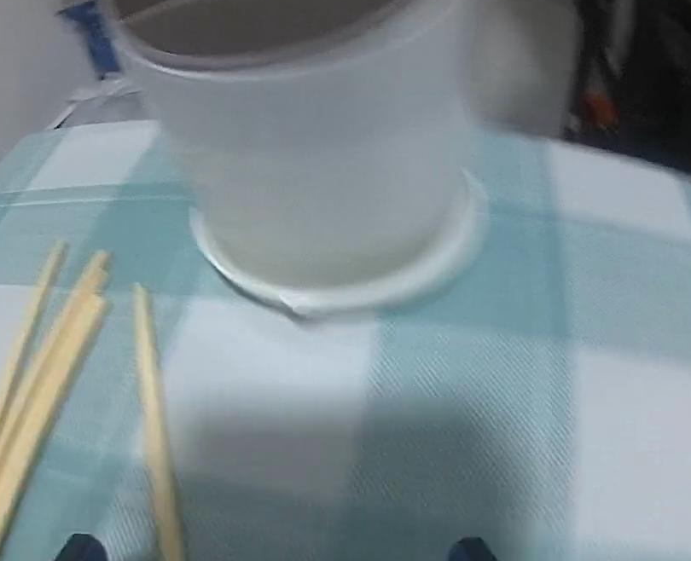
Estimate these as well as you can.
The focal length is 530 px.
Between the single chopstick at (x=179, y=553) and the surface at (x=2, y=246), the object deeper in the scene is the surface at (x=2, y=246).
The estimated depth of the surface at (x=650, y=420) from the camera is 149 millimeters.
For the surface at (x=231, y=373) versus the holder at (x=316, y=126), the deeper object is the surface at (x=231, y=373).
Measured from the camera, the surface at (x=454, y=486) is 141 millimeters away.
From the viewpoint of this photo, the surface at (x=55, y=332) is 186 millimeters away.
